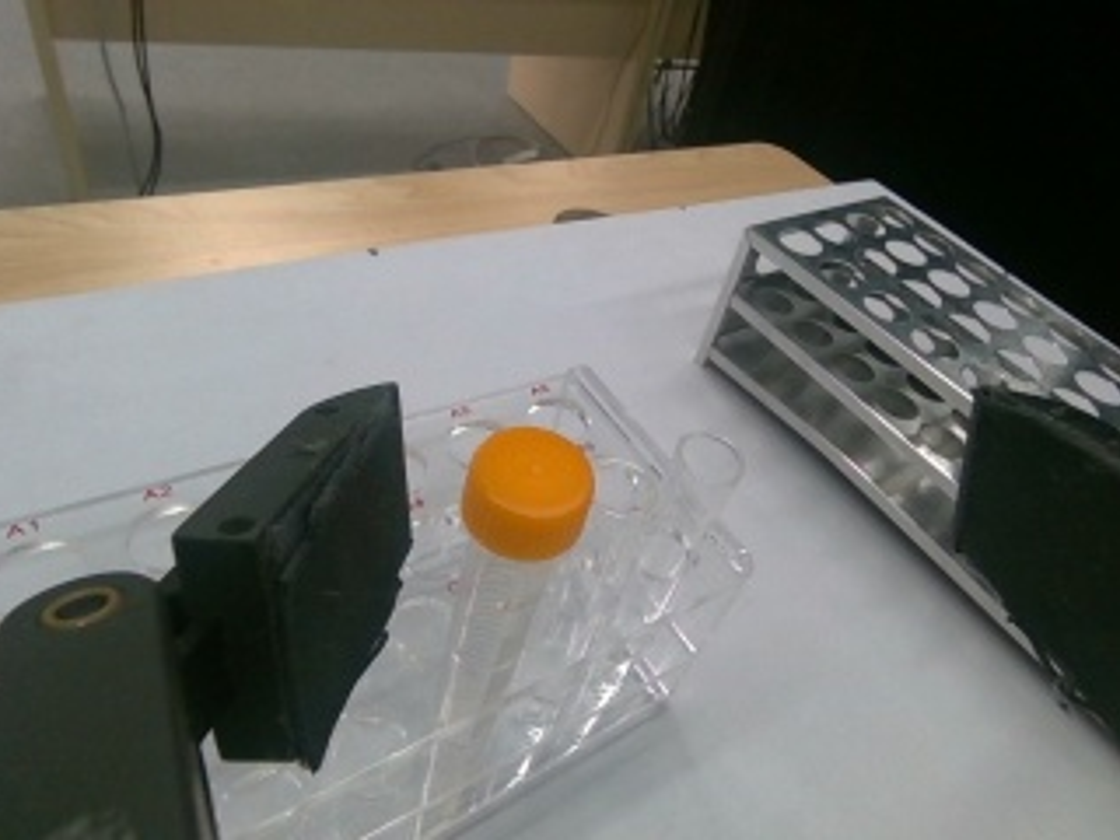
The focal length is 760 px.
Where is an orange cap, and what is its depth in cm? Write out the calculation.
Position in the image: (530, 477)
Opposite edges: (507, 554), (548, 431)
Span in pixels = sqrt((548 - 507)**2 + (554 - 431)**2) = 130 px
Physical span ~ 2.2 cm
Distance = focal length * physical span / span in pixels = 760 * 2.2 / 130 = 12.9 cm
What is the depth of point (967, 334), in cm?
28.9
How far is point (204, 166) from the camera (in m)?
1.62
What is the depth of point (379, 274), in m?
0.35
